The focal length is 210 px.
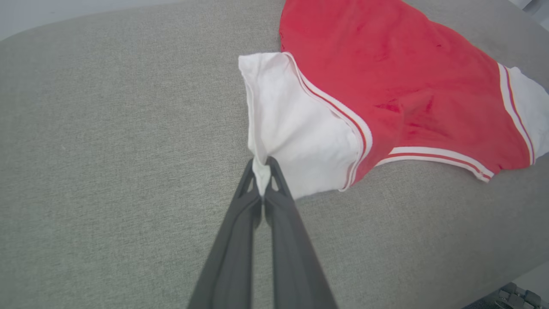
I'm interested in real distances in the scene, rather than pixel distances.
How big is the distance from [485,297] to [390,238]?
12.0 cm

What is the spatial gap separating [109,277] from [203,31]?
1.004 ft

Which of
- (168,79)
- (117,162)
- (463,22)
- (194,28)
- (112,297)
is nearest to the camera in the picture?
(112,297)

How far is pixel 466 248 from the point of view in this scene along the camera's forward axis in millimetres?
201

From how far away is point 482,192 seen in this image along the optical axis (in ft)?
0.73

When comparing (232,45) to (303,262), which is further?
(232,45)

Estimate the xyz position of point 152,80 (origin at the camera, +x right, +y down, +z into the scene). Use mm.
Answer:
(-146, -83, 249)

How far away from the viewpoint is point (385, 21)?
0.31 m

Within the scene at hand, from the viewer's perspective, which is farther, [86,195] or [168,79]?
[168,79]

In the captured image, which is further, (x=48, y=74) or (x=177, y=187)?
(x=48, y=74)

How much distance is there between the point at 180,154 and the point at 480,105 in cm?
36.3

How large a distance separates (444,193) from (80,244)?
1.174ft

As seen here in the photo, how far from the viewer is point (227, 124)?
0.23 m

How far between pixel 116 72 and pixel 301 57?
232mm

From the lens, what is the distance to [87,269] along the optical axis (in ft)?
0.56

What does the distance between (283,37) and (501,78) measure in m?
0.32

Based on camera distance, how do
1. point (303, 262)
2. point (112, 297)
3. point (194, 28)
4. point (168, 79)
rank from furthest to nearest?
point (194, 28) > point (168, 79) > point (112, 297) > point (303, 262)

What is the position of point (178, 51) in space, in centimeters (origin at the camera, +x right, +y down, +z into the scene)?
(-12.4, -12.8, 27.3)

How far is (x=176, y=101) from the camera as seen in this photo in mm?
236

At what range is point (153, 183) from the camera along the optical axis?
0.20 m

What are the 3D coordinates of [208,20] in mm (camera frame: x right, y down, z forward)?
(-97, -192, 308)

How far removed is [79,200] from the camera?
0.19 m

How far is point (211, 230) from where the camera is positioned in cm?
18.7
